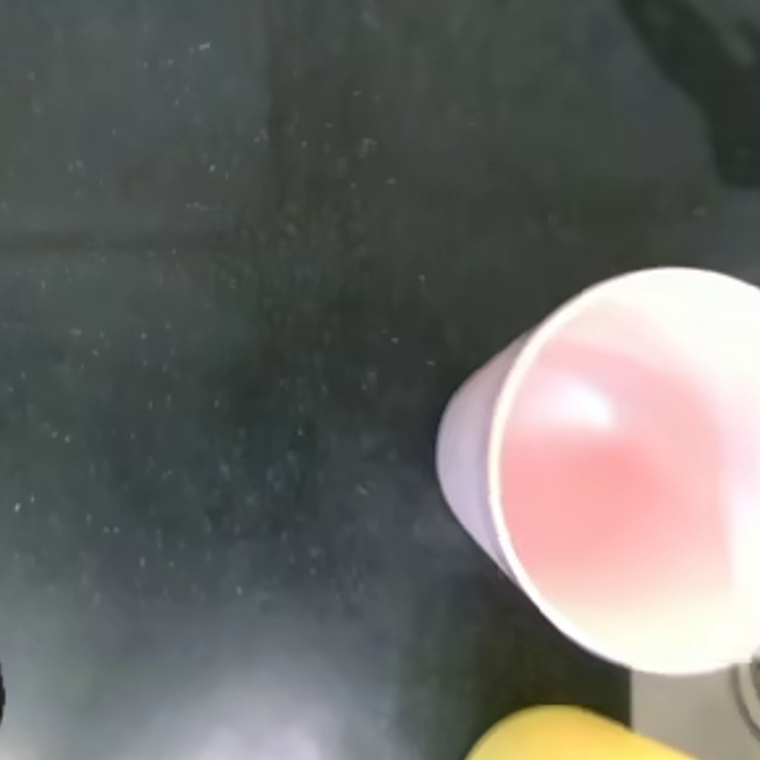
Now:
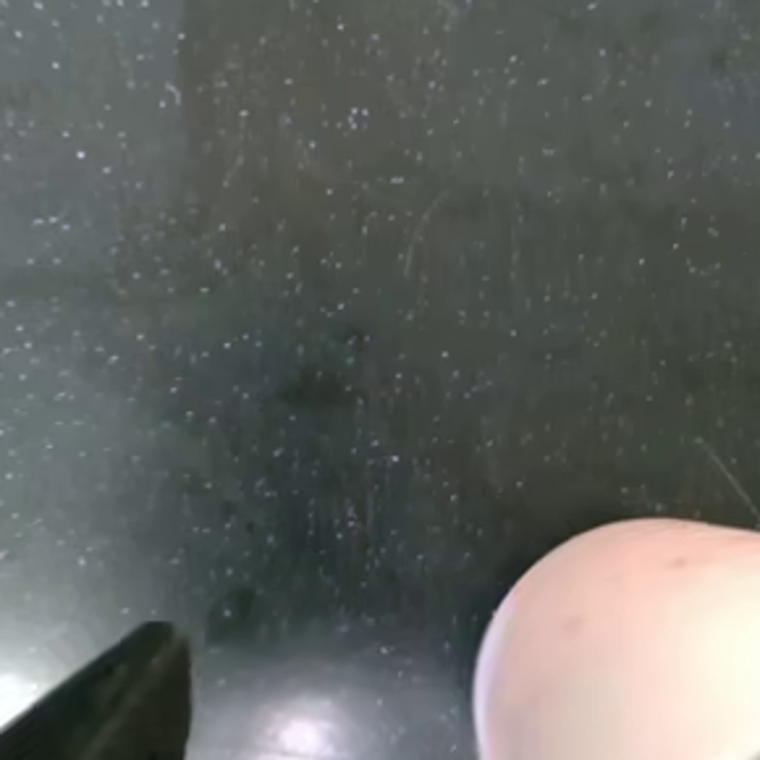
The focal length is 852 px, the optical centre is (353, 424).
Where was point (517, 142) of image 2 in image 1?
[457, 157]
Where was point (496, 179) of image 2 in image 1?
[446, 178]
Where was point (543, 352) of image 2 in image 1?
[479, 278]
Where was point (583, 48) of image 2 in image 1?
[492, 102]
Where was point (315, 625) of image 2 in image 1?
[354, 439]
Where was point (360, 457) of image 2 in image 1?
[375, 340]
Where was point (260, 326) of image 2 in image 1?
[315, 264]
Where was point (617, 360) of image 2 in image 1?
[522, 283]
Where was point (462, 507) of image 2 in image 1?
[436, 369]
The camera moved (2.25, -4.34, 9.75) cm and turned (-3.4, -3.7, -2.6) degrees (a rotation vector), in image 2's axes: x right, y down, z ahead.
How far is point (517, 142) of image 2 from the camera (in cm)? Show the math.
Same point in image 1: (457, 157)
Lens distortion: small
Without the rotation = (457, 157) rotated by (3.4, 3.7, 2.6) degrees = (530, 104)
Shift in y = 104 − 142 = -38 px
Pixels from centre = 104 − 424 = -320 px
Depth = (focal length × move down − pixels from centre × move ahead) / shift = (852 × (-4.34) − (-320) × 9.75) / (-38) = (-3697.68 − (-3120)) / (-38) = -577.68 / (-38) = 15.2 cm
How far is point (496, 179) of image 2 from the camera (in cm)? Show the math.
Same point in image 1: (446, 178)
Lens distortion: small
Without the rotation = (446, 178) rotated by (3.4, 3.7, 2.6) degrees = (517, 125)
Shift in y = 125 − 179 = -54 px
Pixels from centre = 125 − 424 = -299 px
Depth = (focal length × move down − pixels from centre × move ahead) / shift = (852 × (-4.34) − (-299) × 9.75) / (-54) = (-3697.68 − (-2915.25)) / (-54) = -782.43 / (-54) = 14.5 cm
